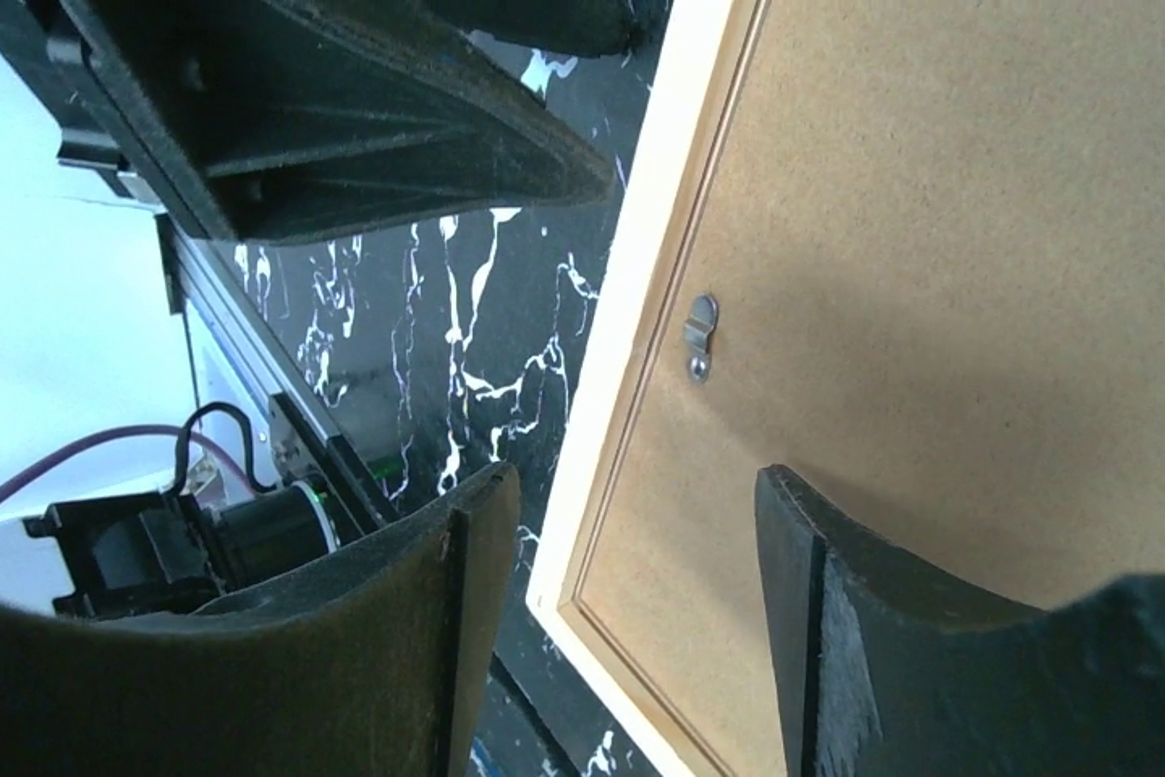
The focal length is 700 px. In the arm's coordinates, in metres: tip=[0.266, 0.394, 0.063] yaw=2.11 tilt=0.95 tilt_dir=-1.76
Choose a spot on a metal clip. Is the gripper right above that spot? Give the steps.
Metal clip: at (699, 337)
Going straight down, the gripper lands at: (734, 439)
Gap right in the picture ~ -0.009 m
Gap up in the picture ~ 0.024 m
Picture right, in the arm's axes = (cos(yaw), sin(yaw)) = (cos(2.11), sin(2.11)) = (-0.513, 0.858)
Picture up, in the arm's axes = (-sin(yaw), cos(yaw)) = (-0.858, -0.513)
Move = gap right * picture right + gap up * picture up = -0.009 * (-0.513, 0.858) + 0.024 * (-0.858, -0.513) = (-0.016, -0.020) m
Target = tip + move = (0.266, 0.394) + (-0.016, -0.020) = (0.250, 0.374) m
Length of the move = sqrt((-0.016)**2 + (-0.020)**2) = 0.026 m
Lined up (within 0.02 m)? 0.026 >= 0.02, so no
